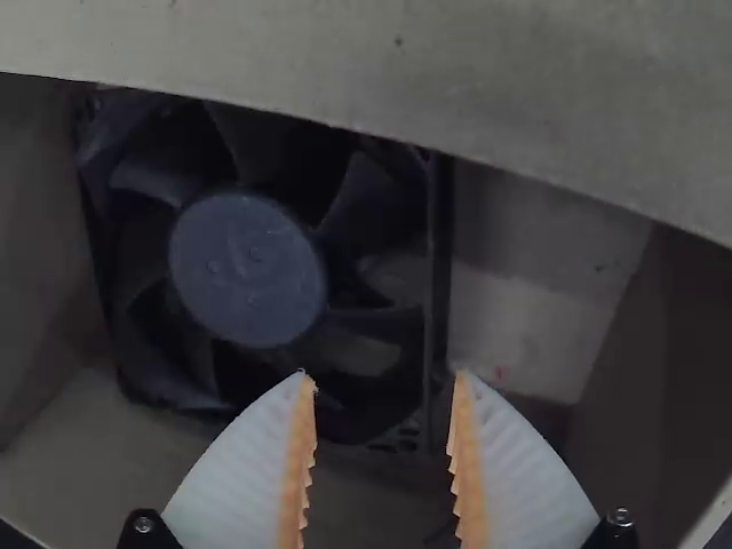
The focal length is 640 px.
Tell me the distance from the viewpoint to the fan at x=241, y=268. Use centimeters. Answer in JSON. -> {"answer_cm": 15.3}
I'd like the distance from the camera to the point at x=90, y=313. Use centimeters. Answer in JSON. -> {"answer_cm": 20.2}
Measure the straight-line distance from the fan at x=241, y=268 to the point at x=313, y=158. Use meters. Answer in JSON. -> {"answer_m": 0.033}
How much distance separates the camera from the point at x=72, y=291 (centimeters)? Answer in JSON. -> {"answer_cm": 18.8}
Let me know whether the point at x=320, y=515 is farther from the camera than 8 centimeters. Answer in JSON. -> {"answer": true}
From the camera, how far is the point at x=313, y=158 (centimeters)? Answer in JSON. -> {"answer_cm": 14.2}
